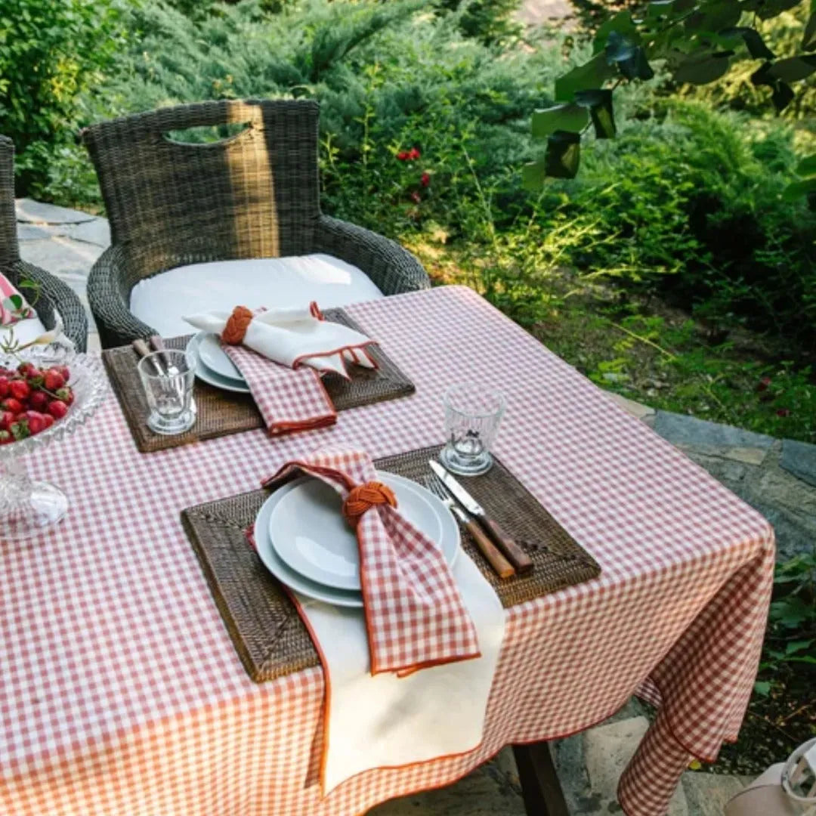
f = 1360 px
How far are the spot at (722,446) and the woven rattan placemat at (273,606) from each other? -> My estimate is 1.648 metres.
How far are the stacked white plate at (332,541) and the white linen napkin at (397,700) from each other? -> My estimate is 0.207 metres.
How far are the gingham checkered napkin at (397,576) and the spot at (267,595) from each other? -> My estimate is 0.156 metres.
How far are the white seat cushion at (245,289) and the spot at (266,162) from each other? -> My estimate is 0.297 metres.
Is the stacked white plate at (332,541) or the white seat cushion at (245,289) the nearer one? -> The stacked white plate is closer.
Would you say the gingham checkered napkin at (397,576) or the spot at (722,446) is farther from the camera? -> The spot at (722,446), I'd say.
